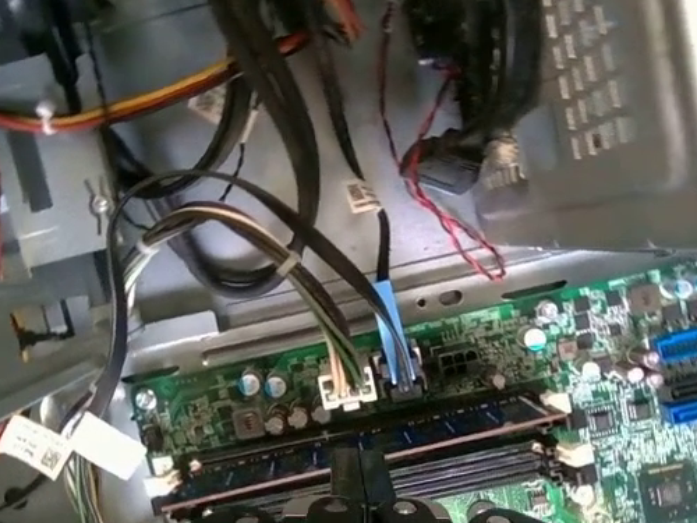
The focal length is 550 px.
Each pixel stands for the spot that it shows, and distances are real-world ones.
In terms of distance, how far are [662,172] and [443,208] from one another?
4.94 inches

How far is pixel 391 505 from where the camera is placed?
0.113 metres

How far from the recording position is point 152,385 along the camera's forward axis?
209mm

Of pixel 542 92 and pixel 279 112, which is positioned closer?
pixel 542 92

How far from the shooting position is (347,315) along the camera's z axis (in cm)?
20.8

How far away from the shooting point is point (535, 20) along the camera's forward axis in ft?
0.401

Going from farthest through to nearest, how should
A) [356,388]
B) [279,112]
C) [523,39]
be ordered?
1. [356,388]
2. [279,112]
3. [523,39]

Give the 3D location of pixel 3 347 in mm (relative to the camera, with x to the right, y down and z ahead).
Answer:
(-94, 23, 143)

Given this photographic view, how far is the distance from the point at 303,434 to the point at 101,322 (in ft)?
0.283

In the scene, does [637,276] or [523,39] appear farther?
[637,276]

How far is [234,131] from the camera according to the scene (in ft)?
0.604

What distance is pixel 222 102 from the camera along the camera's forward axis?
193 millimetres

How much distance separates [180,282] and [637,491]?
0.647 ft

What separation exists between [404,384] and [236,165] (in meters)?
0.101

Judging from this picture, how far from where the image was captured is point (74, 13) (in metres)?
0.192

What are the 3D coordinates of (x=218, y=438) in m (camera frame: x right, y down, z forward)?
(-0.051, 0.069, 0.209)

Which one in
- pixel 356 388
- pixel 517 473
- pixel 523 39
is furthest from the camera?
pixel 517 473

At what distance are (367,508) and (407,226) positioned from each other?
12.5 cm

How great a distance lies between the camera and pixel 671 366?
0.209 m

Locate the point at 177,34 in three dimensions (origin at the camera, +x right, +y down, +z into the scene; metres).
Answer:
(-0.067, -0.088, 0.216)

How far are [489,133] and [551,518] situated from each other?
0.155m

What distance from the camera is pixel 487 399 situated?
0.669 ft

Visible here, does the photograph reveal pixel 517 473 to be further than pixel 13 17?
Yes
